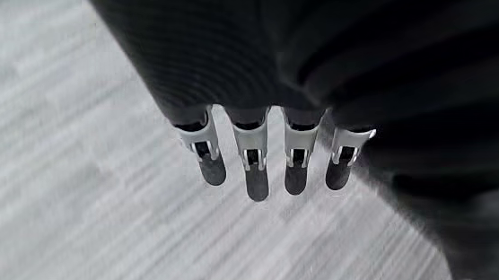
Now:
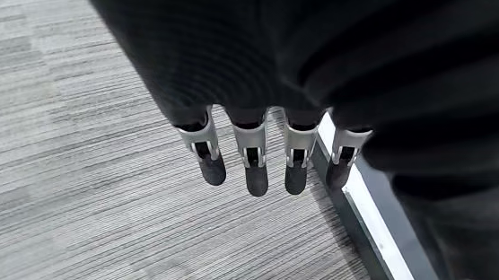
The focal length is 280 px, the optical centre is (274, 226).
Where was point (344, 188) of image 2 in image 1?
hidden
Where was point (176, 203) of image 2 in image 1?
[288, 262]
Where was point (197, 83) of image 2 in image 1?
on the gripper
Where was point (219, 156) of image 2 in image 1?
on the gripper
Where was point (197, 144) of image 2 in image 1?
on the gripper
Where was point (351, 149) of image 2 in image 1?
on the gripper
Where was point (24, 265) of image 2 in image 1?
out of view
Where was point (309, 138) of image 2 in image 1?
on the gripper
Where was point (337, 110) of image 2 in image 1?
on the gripper
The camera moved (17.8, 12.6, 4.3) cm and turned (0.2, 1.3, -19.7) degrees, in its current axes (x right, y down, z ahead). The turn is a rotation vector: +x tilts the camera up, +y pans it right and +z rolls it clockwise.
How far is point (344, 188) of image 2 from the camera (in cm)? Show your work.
In image 1: hidden, so can't triangulate
Depth by eye ~ 50.4 cm
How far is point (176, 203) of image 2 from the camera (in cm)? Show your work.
In image 1: (288, 262)
Lens distortion: small
With the camera's turn undone = (288, 262) rotated by (-0.2, -1.3, 19.7) degrees = (269, 264)
Disparity in x = 269 - 176 = 93 px
Pixels from centre = 269 - 274 = -5 px
Depth = (focal length * move right - pixels from centre * move ahead) / disparity = (280 * 17.8 - (-5) * 4.3) / 93 = (4984 - (-21.5)) / 93 = 5005.5 / 93 = 53.8 cm
